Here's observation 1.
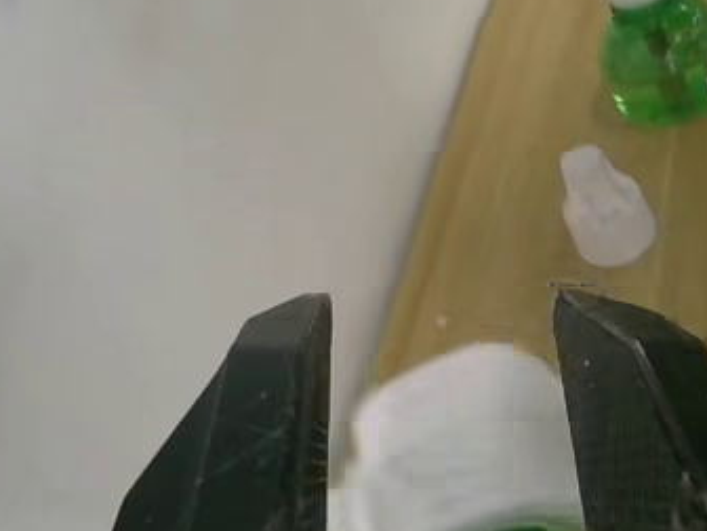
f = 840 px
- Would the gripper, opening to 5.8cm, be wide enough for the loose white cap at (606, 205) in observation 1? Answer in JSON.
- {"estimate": true}
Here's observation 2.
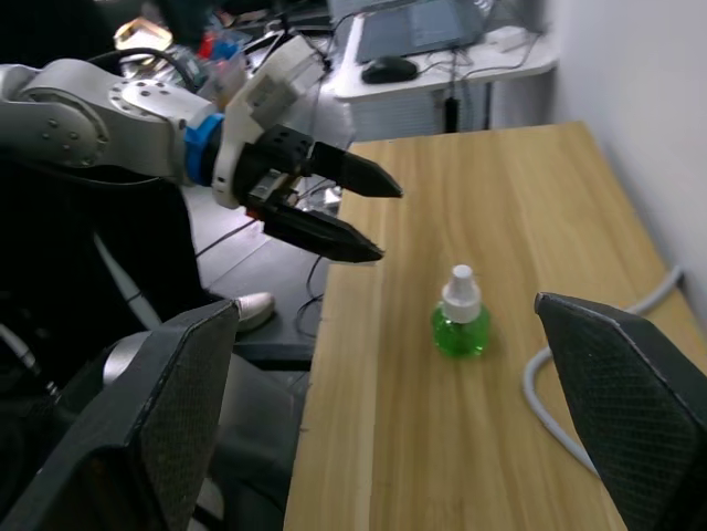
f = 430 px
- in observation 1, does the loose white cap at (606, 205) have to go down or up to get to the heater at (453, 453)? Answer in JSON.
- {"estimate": "down"}
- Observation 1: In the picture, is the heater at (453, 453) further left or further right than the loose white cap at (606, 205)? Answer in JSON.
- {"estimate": "left"}
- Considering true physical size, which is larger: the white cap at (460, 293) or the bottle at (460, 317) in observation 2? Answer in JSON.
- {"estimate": "bottle"}
